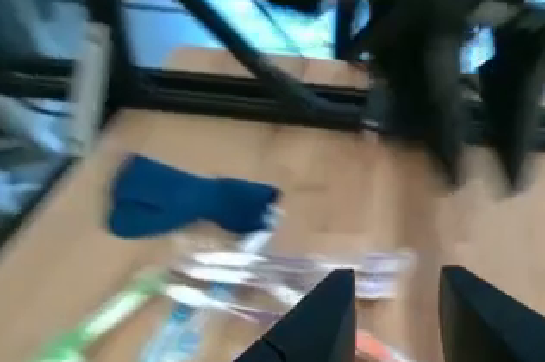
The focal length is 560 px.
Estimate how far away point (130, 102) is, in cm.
69.0
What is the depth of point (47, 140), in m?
1.176
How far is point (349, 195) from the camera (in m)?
0.583
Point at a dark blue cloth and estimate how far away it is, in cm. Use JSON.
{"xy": [187, 200], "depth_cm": 54.2}
